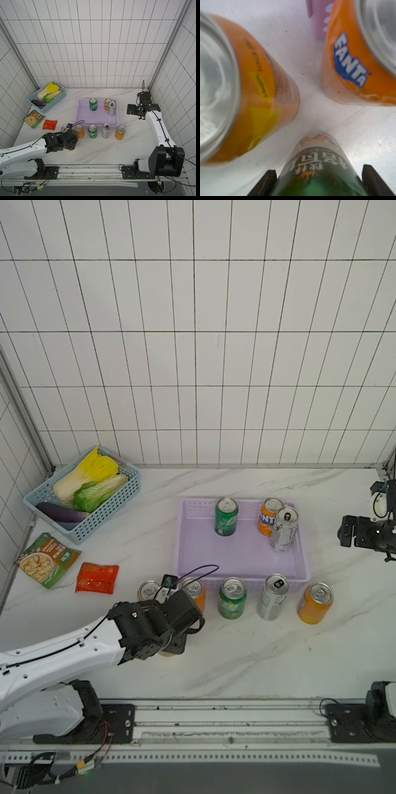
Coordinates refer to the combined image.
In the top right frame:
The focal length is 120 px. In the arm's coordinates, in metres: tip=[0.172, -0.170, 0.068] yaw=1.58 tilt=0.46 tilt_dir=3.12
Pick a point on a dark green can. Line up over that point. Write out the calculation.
Dark green can: at (318, 157)
Going straight down, the gripper lands at: (310, 147)
Offset right in the image ≈ 0.004 m
Offset up in the image ≈ 0.019 m (measured parallel to the ground, though from here the point appears below the landing spot)
Image right, in the arm's axes = (cos(yaw), sin(yaw)) = (cos(1.58), sin(1.58)) = (-0.009, 1.000)
Image up, in the arm's axes = (-sin(yaw), cos(yaw)) = (-1.000, -0.009)
Move = offset right × image right + offset up × image up = 0.004 × (-0.009, 1.000) + 0.019 × (-1.000, -0.009) = (-0.019, 0.004) m
Target = tip + move = (0.172, -0.170) + (-0.019, 0.004) = (0.153, -0.166) m
Length of the move = √((-0.019)² + 0.004²) = 0.019 m
Lined up already (within 0.02 m)? 0.019 < 0.02, so yes
